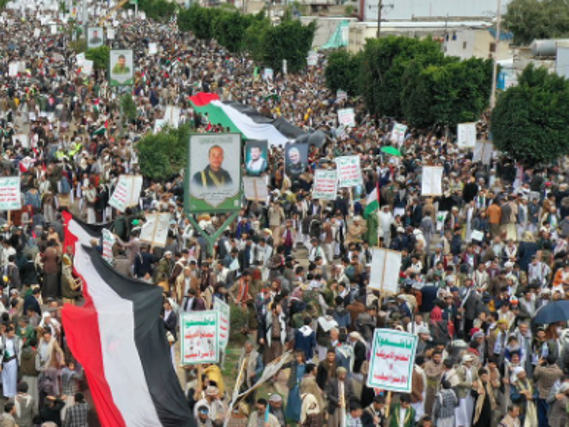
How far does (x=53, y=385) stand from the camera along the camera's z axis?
1391 cm

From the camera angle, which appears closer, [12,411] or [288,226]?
[12,411]

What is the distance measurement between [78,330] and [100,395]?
1818 mm

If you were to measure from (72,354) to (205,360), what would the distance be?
5.37ft

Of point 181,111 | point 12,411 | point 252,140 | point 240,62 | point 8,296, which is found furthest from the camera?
point 240,62

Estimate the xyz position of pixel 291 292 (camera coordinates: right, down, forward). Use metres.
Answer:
(0.10, 1.13, 17.49)

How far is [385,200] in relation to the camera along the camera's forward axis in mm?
25367

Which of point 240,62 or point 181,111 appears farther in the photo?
point 240,62

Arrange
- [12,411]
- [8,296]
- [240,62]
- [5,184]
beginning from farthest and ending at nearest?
[240,62] > [5,184] > [8,296] > [12,411]

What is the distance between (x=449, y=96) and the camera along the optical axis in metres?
39.5

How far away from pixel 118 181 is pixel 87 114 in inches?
754

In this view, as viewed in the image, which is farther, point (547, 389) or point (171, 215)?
point (171, 215)

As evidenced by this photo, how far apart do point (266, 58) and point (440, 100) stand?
2549 cm

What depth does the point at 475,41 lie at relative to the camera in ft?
221

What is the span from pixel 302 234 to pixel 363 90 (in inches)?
913

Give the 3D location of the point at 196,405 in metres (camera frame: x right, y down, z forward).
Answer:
(-0.97, 2.11, 13.20)

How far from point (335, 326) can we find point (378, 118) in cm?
3047

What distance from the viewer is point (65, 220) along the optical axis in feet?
68.6

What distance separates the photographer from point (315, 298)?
1730 cm

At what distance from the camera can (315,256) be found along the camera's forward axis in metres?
21.1

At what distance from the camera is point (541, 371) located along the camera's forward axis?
1473cm

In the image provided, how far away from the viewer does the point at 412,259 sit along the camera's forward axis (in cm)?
2031

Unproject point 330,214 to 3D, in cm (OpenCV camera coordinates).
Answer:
(89, 2, 2400)
